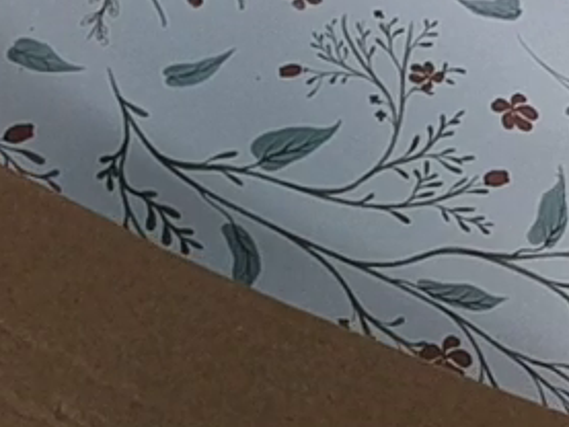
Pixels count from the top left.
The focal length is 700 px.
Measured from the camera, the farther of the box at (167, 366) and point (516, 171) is point (516, 171).
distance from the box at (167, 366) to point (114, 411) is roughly 12 mm
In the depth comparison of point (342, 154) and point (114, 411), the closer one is point (114, 411).
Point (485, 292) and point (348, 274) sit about 45 mm from each other.
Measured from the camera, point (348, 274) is 222 mm away.
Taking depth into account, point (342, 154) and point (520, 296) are 77 mm apart.
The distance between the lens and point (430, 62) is 254 mm.
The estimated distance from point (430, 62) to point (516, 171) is 52 mm.
